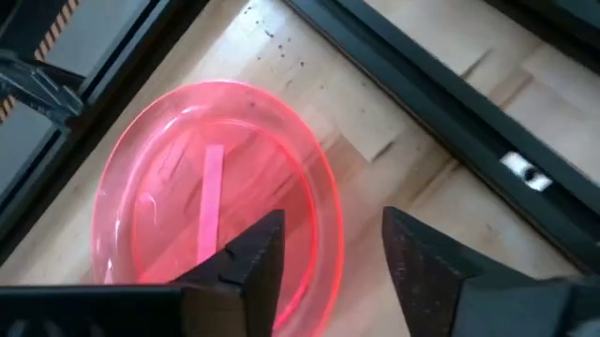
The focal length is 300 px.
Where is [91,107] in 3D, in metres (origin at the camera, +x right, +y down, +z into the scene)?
(-0.136, -0.040, 0.192)

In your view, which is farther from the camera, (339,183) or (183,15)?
(183,15)

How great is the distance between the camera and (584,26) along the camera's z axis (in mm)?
103

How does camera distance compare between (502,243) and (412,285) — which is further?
(502,243)

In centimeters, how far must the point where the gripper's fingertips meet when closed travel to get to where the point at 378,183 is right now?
3.8

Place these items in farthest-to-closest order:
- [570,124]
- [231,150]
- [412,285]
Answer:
[231,150] > [570,124] > [412,285]

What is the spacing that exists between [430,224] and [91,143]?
0.22 meters

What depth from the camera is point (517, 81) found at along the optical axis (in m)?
0.12

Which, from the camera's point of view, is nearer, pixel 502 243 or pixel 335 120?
pixel 502 243

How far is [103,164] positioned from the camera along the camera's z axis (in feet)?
0.68

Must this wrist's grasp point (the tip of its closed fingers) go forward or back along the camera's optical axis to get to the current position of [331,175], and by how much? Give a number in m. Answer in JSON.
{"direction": "forward", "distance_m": 0.038}

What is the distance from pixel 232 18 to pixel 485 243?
0.17 m

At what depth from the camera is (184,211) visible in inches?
7.01

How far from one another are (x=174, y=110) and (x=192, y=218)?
2.68 inches

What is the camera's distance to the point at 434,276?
0.07 meters

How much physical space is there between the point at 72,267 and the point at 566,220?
0.28 metres

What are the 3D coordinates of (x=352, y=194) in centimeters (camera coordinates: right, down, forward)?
(2.2, 1.1, 14.2)

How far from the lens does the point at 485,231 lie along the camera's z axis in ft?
0.40

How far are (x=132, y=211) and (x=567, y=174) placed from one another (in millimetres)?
219

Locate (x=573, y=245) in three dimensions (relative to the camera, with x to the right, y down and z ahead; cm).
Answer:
(8.6, 2.4, 9.7)

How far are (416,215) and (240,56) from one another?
128 millimetres

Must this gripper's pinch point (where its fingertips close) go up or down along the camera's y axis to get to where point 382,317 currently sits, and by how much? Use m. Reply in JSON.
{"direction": "down", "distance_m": 0.046}

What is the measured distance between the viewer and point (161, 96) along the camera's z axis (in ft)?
0.64

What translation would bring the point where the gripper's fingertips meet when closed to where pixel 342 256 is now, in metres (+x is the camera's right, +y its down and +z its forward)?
(0.007, 0.021, 0.031)

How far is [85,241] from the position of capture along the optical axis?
0.680ft

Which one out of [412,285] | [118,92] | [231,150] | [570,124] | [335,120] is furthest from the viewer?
[118,92]

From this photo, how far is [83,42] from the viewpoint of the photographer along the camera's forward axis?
0.23m
